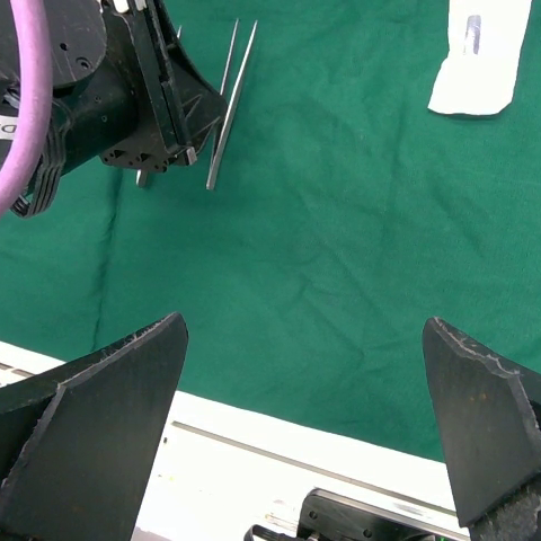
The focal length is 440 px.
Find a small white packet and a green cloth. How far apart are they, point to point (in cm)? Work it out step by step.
Small white packet: at (487, 28), depth ≈ 29.1 cm
Green cloth: at (367, 214), depth ≈ 31.5 cm
Offset in the image plane ≈ 14.4 cm
Depth offset = 31.5 - 29.1 = 2.4 cm
Straight-line distance = √(offset in the image plane² + depth offset²) = √(14.4² + 2.4²) = 14.6 cm
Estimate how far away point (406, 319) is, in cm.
30.6
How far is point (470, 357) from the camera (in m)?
0.104
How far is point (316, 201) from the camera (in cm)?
32.5
